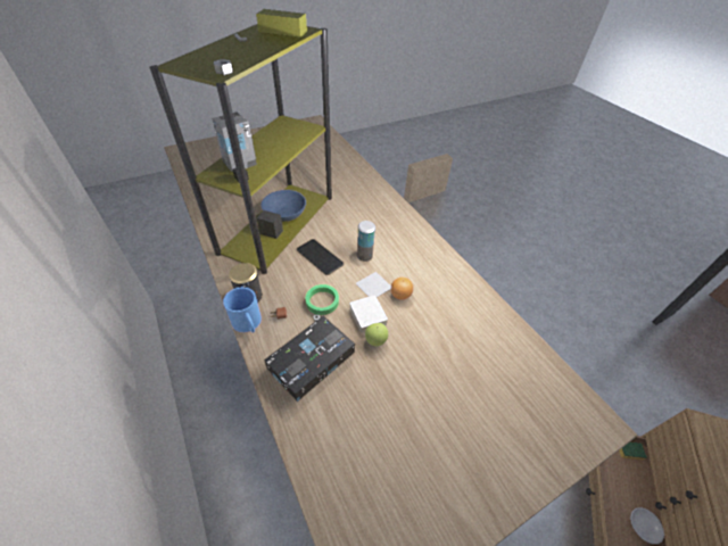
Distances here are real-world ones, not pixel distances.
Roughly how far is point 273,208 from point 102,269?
0.704 m

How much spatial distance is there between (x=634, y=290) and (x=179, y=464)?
267.4 cm

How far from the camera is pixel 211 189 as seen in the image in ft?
4.775

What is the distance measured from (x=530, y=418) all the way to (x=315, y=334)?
21.98 inches

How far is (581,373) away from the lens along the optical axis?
1.991 meters

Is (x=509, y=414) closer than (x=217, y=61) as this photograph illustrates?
No

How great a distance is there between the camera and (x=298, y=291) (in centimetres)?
113.3

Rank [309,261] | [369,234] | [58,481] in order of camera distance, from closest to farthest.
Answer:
[58,481]
[369,234]
[309,261]

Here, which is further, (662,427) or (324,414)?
(662,427)

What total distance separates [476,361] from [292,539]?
1.082 metres

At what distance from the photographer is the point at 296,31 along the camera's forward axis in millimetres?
968

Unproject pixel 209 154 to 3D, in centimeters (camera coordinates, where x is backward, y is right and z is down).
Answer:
(-162.3, -66.0, -50.9)

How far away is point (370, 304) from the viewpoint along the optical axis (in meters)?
1.077

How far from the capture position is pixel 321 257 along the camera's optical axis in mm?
1221

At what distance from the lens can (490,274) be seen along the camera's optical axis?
2.445 m

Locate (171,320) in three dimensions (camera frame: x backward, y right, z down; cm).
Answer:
(-211.4, -107.5, 26.3)

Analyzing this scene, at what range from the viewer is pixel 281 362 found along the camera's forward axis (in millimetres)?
923
